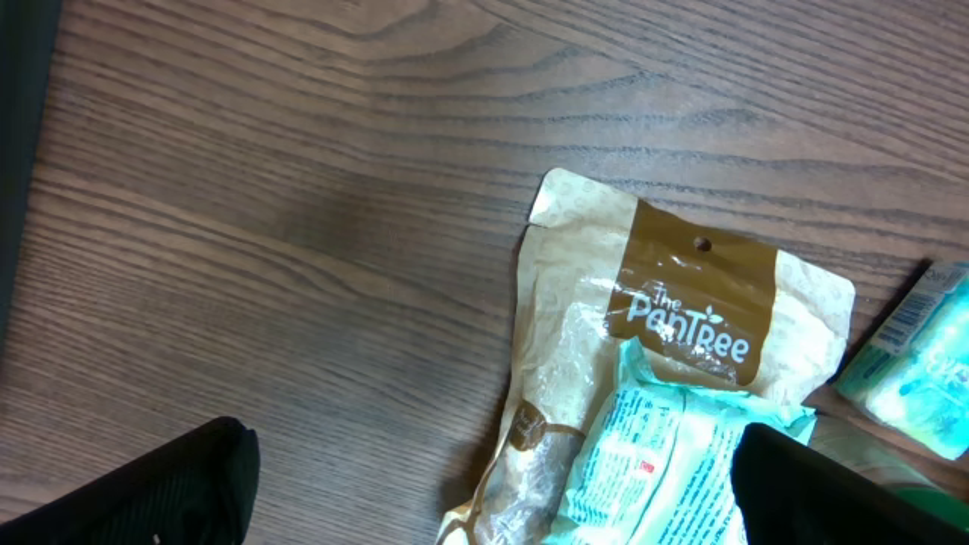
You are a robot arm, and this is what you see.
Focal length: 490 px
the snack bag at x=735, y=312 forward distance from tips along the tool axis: 4.3 inches
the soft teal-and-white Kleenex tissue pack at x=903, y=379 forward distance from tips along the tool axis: 3.9 inches
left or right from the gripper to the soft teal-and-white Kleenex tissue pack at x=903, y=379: Right
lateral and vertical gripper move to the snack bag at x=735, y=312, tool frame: Right by 4.2 inches; down by 1.4 inches
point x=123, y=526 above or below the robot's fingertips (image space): Below
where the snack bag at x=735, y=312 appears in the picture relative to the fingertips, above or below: Above
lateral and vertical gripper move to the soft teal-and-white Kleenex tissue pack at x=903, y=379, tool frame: Right by 7.2 inches; down by 2.4 inches
